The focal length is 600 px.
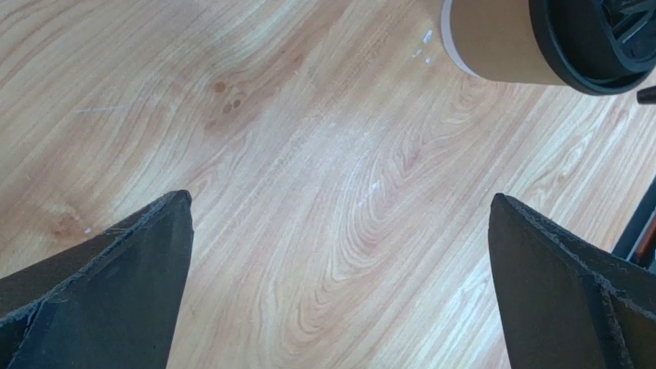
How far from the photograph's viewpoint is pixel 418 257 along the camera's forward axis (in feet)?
1.151

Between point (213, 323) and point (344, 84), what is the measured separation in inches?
5.45

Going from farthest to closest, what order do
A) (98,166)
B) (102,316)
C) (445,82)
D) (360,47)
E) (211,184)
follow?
1. (445,82)
2. (360,47)
3. (211,184)
4. (98,166)
5. (102,316)

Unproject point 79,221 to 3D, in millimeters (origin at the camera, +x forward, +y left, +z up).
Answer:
(269, 109, -16)

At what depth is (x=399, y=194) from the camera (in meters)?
0.341

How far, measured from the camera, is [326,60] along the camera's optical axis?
1.031 ft

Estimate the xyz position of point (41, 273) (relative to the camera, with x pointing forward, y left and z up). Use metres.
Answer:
(0.095, 0.044, -0.014)

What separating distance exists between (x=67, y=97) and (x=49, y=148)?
0.023 meters

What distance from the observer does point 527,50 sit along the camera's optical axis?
0.279m

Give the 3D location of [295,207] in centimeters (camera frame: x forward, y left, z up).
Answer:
(31.4, 1.7, -1.1)

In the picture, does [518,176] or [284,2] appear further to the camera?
[518,176]

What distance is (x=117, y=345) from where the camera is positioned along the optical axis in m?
0.103

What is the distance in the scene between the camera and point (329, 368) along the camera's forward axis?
33.1 cm

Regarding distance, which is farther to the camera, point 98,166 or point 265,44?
point 265,44

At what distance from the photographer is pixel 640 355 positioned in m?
0.074

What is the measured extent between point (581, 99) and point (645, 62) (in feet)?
0.448

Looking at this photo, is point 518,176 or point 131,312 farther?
point 518,176

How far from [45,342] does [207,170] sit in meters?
0.217

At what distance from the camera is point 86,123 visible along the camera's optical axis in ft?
0.873

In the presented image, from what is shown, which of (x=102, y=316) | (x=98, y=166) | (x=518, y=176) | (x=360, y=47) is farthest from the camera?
(x=518, y=176)

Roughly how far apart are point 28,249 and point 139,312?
6.87 inches

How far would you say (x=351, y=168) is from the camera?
32.7cm

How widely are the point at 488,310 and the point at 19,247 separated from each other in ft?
0.866
